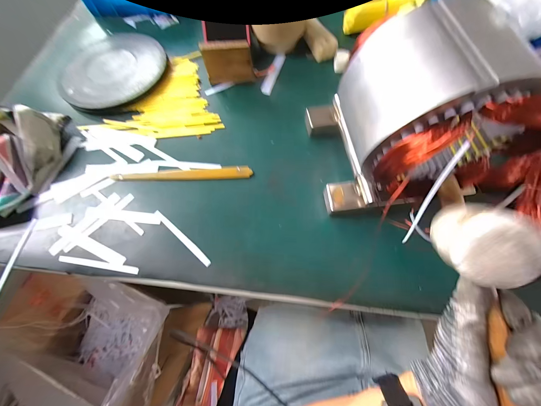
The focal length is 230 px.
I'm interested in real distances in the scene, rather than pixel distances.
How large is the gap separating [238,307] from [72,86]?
2.742 feet

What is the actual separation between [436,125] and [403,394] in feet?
0.810

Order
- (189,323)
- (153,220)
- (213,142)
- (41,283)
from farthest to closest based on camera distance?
(189,323) → (41,283) → (213,142) → (153,220)

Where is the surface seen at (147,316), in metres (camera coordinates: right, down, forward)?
(-0.287, 0.265, 0.532)

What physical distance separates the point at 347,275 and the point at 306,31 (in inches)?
17.61

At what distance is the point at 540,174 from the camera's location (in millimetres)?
311

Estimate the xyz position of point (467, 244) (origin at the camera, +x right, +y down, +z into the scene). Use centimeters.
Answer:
(13.0, 2.8, 15.0)

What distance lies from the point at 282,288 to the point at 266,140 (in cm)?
23.0

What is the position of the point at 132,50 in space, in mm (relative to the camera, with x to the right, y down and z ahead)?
(-264, -292, 437)

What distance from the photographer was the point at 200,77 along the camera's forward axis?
0.429 metres

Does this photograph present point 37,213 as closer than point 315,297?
No

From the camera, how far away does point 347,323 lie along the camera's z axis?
1.417ft

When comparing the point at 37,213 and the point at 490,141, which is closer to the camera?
the point at 490,141

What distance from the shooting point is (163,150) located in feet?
1.215

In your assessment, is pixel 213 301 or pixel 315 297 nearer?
pixel 315 297

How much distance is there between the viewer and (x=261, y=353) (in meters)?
0.418

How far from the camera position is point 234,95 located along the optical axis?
0.413 meters

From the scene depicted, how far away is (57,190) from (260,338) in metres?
0.420

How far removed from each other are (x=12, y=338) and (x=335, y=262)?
0.935 m

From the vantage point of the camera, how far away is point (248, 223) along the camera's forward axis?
1.069 ft

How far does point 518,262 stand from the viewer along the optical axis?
5.40 inches

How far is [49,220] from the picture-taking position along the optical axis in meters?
0.323

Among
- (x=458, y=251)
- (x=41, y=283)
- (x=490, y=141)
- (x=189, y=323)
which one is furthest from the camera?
(x=189, y=323)
